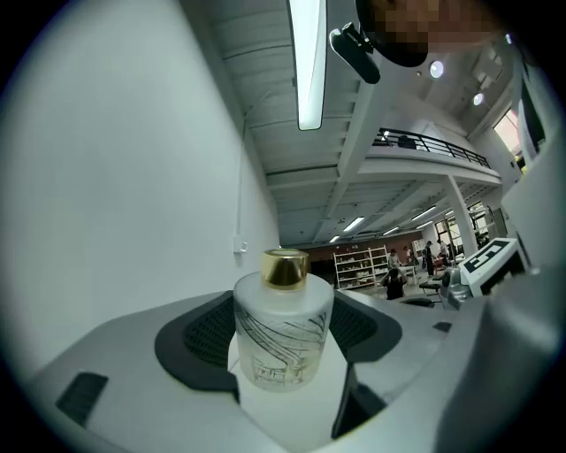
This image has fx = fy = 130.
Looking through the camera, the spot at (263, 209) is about 158.7 centimetres away.
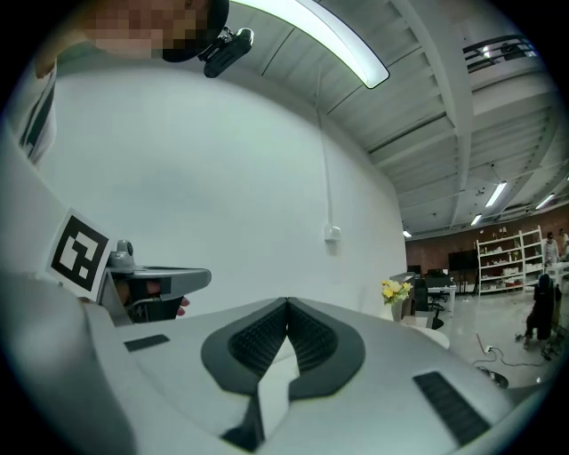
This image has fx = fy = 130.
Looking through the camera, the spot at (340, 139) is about 109.0 centimetres away.
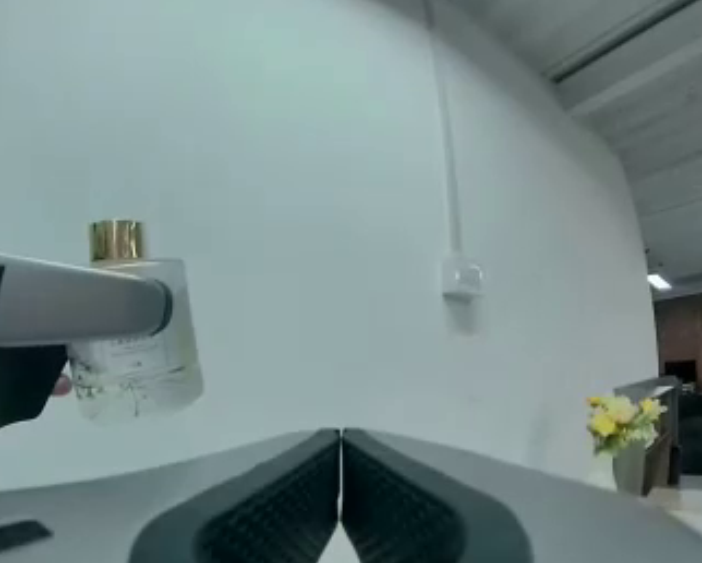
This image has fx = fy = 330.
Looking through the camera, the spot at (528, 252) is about 93.3 centimetres away.
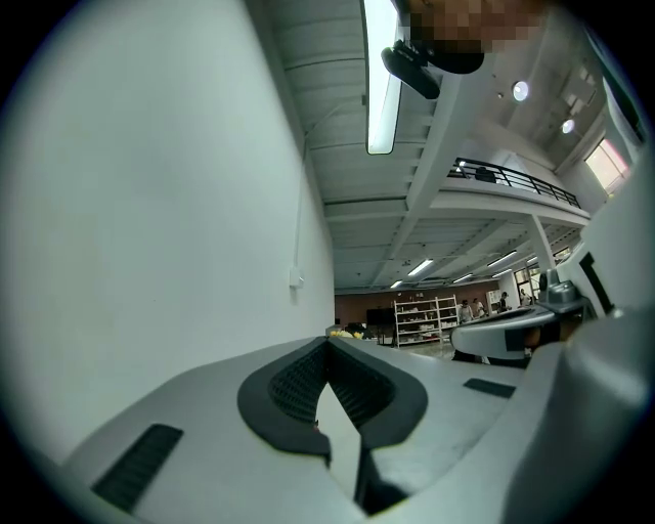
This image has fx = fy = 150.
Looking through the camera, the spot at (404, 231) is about 237.1 centimetres away.
